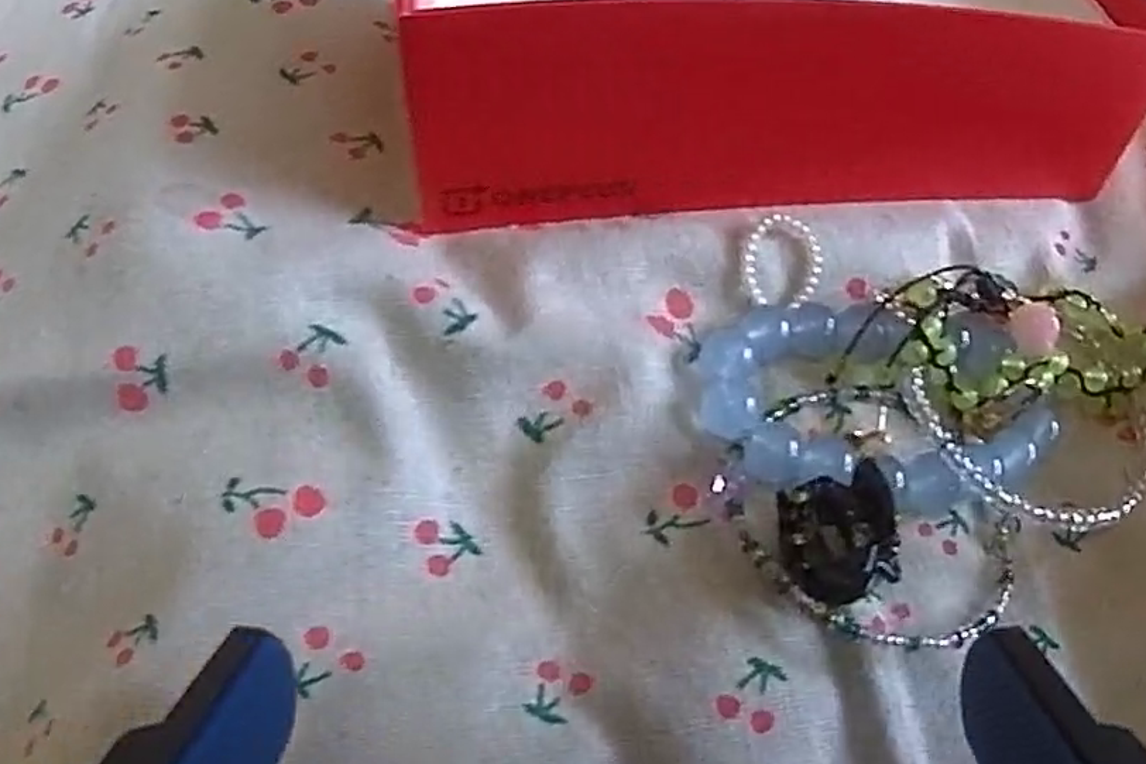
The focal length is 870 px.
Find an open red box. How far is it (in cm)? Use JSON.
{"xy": [745, 136], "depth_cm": 17.4}
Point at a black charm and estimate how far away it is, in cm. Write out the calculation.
Position in the image: (833, 552)
Edge pixels: (817, 477), (864, 597)
Apparent size = √((864 − 817)² + (597 − 477)²) = 129 px
Real size ≈ 2.3 cm
Distance = focal length × real size ÷ apparent size = 870 × 2.3 ÷ 129 = 15.5 cm
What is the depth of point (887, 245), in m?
0.19
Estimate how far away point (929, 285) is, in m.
0.19
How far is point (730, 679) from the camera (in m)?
0.14
